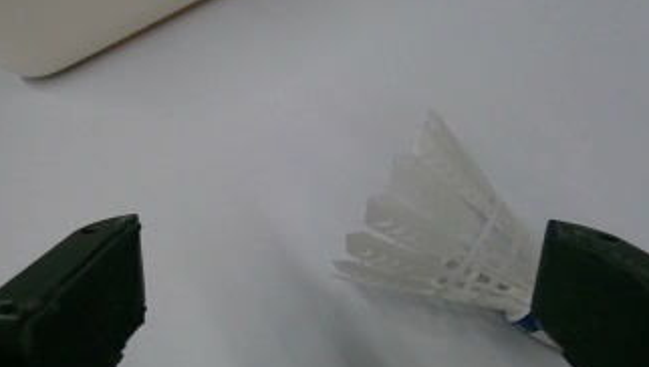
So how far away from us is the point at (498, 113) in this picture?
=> around 8.1 in
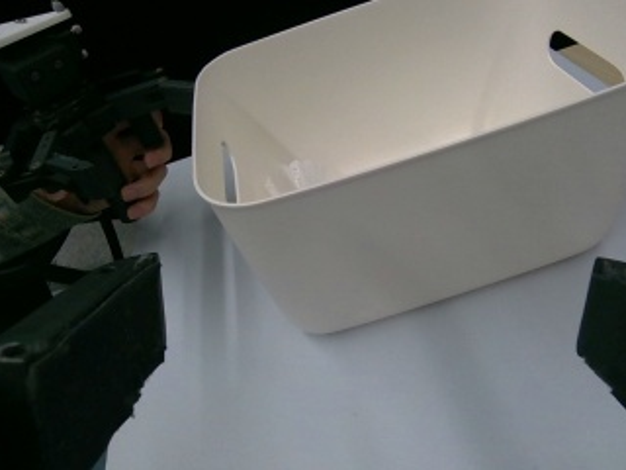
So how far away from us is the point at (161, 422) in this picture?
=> around 11.8 in
